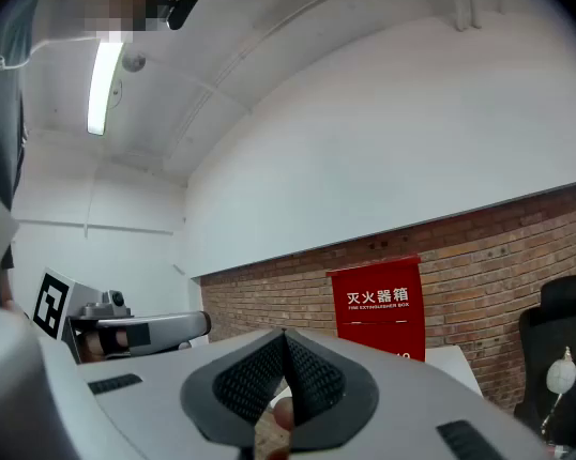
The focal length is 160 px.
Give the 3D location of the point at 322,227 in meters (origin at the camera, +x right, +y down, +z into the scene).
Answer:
(0.208, -0.017, 0.959)

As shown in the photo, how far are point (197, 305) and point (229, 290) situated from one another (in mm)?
845

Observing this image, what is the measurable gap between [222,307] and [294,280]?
45.33 inches

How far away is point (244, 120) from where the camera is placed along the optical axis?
171.1cm

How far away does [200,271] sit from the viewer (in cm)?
183.8

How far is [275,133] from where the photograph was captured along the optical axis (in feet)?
4.403

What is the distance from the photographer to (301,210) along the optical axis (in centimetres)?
107.1

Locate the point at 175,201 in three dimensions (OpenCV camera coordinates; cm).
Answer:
(-183.9, -49.2, 233.9)

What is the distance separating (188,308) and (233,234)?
145.4cm

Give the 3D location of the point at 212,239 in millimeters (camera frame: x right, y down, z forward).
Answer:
(-851, 94, 1729)

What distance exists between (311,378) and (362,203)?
0.888 meters

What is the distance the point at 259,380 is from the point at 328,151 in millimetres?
1145

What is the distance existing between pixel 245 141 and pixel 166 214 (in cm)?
167.9

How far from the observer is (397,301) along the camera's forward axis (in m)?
0.460

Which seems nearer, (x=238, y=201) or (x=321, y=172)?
(x=321, y=172)

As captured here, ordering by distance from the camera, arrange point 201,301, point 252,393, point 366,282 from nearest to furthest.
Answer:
1. point 252,393
2. point 366,282
3. point 201,301

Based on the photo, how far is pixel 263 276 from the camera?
1390 millimetres

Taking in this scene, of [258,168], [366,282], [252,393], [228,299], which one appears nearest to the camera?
[252,393]

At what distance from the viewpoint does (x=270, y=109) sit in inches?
57.06

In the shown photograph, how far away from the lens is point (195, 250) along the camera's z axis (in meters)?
1.989

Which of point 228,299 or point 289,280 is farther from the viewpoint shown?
point 228,299

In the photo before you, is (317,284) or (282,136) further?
(282,136)

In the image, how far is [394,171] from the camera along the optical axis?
2.443 feet
